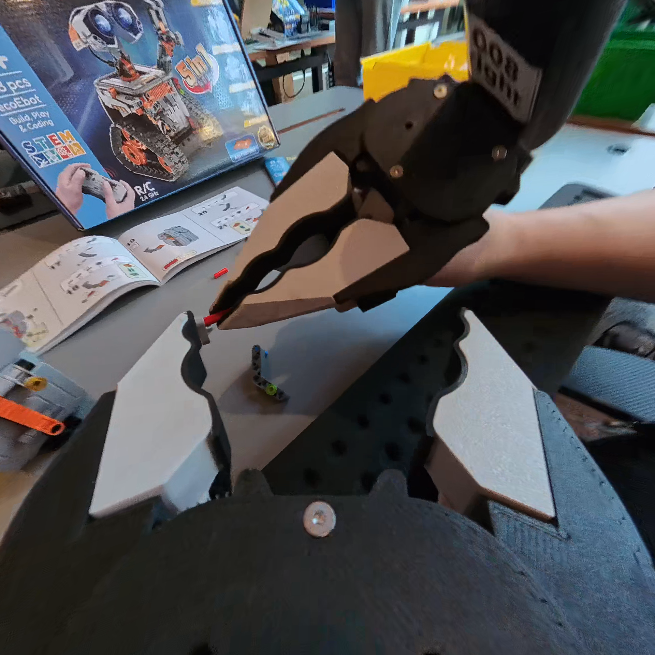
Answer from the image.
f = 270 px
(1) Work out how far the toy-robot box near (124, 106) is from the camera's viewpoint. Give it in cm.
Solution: 32.7 cm
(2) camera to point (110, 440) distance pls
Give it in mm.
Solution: 68 mm
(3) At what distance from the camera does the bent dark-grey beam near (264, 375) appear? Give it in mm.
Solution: 218 mm
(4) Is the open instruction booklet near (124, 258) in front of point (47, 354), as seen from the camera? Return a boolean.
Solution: False
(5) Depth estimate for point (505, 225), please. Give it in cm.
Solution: 19.3 cm
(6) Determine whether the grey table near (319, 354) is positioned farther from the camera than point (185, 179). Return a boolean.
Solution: False
